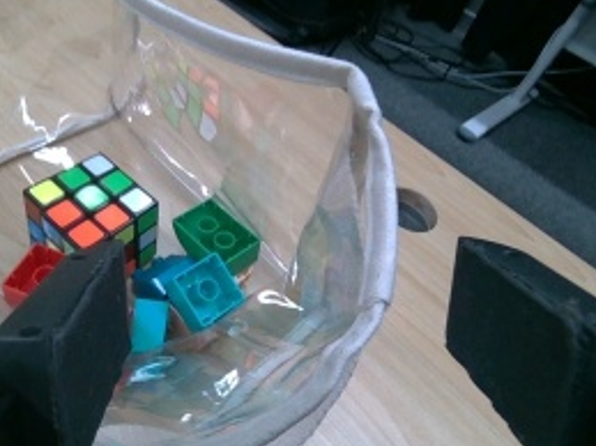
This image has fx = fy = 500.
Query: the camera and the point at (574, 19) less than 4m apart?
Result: yep
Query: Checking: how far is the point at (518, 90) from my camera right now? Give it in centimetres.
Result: 182.5cm
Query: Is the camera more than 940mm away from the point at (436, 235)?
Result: nope
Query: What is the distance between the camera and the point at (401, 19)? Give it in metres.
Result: 2.082m
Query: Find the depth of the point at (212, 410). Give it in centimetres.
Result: 26.9cm
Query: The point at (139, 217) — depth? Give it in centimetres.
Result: 27.8cm
